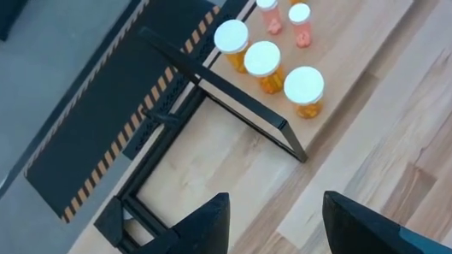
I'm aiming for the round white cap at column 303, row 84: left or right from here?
Right
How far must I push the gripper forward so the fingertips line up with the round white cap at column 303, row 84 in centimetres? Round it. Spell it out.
Twenty-three centimetres
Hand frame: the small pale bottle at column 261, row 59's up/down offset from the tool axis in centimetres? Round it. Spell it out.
Up five centimetres
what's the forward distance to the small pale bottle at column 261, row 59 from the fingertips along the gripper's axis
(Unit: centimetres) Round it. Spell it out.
Twenty-six centimetres
